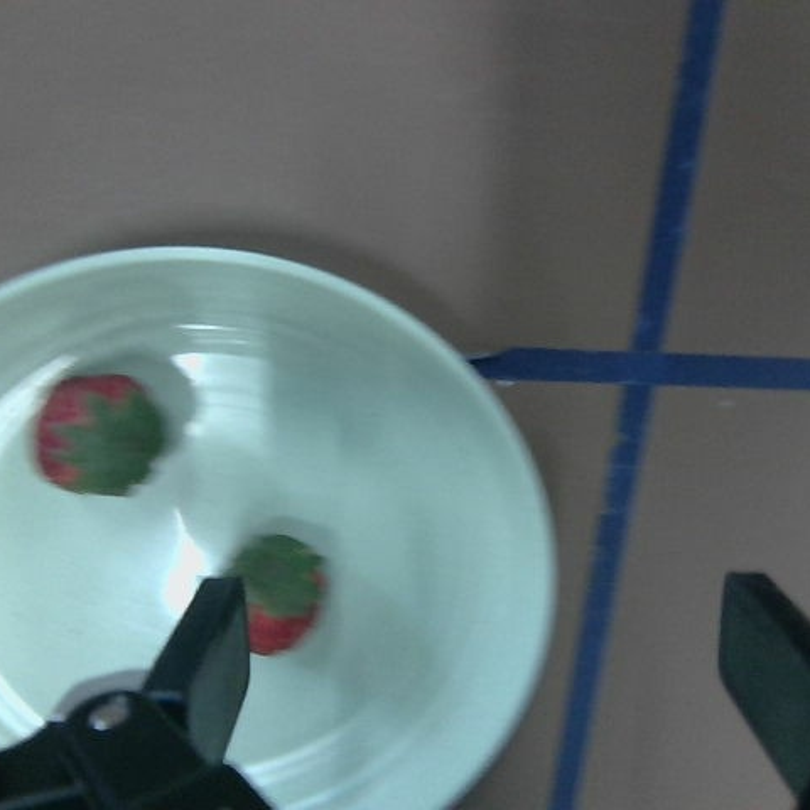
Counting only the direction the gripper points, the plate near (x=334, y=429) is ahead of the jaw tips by 65mm.
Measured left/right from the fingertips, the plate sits 38mm left.
